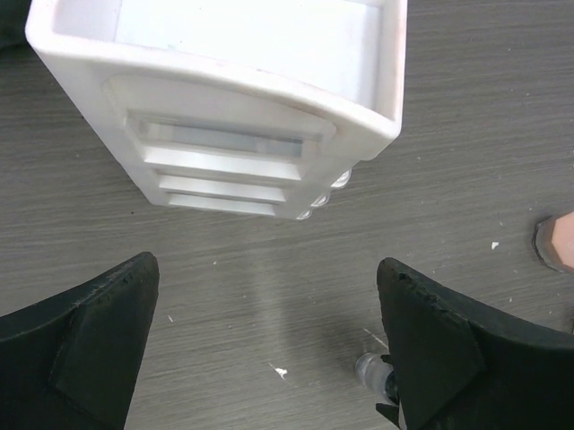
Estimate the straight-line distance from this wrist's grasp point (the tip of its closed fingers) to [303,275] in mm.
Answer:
264

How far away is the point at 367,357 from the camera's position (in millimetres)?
387

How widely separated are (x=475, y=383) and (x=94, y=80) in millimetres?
170

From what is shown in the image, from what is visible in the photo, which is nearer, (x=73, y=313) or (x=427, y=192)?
(x=73, y=313)

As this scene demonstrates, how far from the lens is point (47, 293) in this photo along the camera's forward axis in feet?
1.19

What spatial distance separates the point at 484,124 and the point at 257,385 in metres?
0.40

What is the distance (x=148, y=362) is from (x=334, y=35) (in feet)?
1.07

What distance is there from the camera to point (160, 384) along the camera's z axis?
0.36 meters

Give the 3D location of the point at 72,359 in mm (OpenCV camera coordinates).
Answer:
(-47, 32, 82)

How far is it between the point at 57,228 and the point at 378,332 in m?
0.34

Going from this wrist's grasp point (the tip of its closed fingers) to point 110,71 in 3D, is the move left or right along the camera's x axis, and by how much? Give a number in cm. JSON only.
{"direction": "left", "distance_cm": 6.2}

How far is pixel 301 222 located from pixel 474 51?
0.32 meters

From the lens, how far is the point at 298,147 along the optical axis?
0.24m

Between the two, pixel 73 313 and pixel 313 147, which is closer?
pixel 73 313

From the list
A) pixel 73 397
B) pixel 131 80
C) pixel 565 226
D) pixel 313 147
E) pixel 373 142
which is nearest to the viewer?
pixel 73 397

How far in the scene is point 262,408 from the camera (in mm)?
375

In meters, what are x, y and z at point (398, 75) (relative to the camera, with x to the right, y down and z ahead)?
(0.057, -0.072, 0.202)

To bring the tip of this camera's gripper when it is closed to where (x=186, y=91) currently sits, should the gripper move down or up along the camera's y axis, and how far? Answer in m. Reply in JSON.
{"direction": "up", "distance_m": 0.072}

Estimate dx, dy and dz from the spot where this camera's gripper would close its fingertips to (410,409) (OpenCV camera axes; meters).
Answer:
(0.044, 0.038, -0.036)

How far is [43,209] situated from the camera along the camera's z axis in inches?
14.80

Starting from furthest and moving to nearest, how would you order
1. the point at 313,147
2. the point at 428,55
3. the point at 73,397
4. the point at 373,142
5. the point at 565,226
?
1. the point at 428,55
2. the point at 565,226
3. the point at 313,147
4. the point at 373,142
5. the point at 73,397

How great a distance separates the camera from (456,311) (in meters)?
0.09

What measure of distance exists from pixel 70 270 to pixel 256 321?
19.1cm

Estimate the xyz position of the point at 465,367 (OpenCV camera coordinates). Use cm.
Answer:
(3.8, 3.2, 8.2)

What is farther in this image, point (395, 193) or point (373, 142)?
point (395, 193)

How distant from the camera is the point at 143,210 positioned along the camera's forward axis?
39.2 cm

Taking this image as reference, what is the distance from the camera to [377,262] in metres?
0.42
